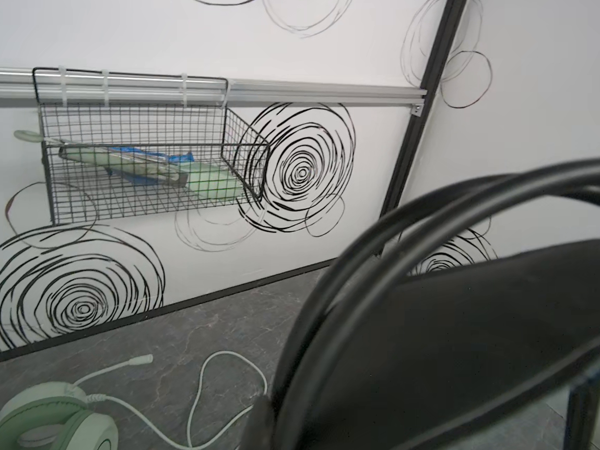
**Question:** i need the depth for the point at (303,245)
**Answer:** Approximately 89.7 cm.

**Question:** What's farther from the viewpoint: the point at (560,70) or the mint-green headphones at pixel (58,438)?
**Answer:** The point at (560,70) is farther.

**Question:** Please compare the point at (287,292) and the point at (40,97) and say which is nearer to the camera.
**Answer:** The point at (40,97) is in front.

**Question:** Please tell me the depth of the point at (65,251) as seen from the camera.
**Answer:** About 58.4 cm from the camera.

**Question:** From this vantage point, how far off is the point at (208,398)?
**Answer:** Approximately 57.2 cm.

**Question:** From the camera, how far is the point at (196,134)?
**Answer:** 57.9 cm.

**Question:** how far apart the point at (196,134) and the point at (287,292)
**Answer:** approx 40.0 cm

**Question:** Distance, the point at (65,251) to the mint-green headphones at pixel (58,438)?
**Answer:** That's roughly 29.2 cm.

